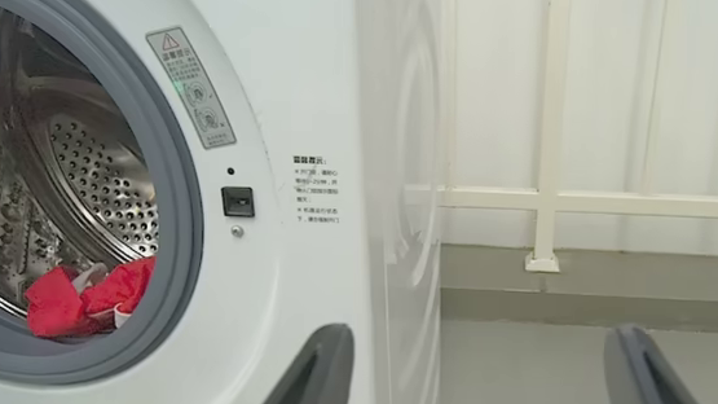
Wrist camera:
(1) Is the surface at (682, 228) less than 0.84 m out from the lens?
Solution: Nope
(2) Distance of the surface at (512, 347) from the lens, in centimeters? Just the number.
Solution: 117.7
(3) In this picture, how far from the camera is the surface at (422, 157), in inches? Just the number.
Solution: 26.7
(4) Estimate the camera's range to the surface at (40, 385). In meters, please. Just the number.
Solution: 0.571
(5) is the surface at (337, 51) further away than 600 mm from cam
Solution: Nope
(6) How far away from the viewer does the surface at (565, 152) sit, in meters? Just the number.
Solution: 1.383
